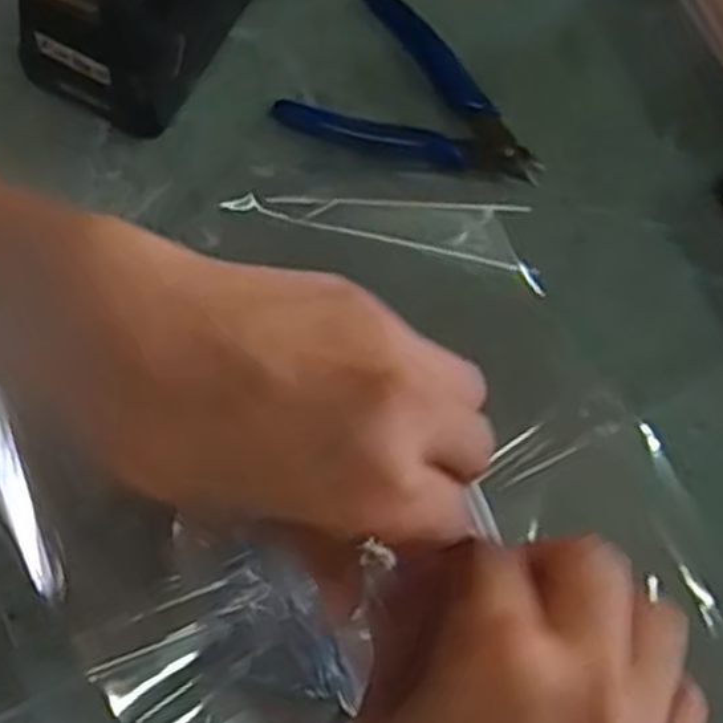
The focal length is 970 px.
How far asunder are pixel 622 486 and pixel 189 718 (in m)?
0.213

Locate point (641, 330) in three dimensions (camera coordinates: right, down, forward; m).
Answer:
(0.124, -0.014, 0.469)

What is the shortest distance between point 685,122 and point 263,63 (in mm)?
208

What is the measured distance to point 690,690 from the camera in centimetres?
24.9

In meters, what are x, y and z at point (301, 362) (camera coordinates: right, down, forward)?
(-0.014, 0.000, 0.217)

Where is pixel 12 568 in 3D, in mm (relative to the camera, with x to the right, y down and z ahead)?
(-151, 90, 400)

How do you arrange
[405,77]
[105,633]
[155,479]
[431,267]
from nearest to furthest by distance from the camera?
[155,479]
[105,633]
[431,267]
[405,77]

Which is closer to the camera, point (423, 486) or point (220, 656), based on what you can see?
point (423, 486)

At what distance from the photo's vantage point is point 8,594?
0.397 metres

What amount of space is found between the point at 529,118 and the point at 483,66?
3.6 centimetres

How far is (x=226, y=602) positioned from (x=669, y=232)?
0.885ft

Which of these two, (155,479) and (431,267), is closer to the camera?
(155,479)

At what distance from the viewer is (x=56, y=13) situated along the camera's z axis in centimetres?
39.5

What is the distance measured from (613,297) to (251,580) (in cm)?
21.1

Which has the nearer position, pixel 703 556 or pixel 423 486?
pixel 423 486

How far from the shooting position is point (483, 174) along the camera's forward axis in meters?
0.474

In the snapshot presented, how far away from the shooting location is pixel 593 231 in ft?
1.571

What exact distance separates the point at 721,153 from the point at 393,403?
34.4 cm

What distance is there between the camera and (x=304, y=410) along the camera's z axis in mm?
212

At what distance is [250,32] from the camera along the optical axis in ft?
1.567

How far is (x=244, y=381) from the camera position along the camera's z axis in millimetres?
213

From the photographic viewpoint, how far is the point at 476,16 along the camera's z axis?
51.0 cm

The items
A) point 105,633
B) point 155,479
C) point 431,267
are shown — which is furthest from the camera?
point 431,267
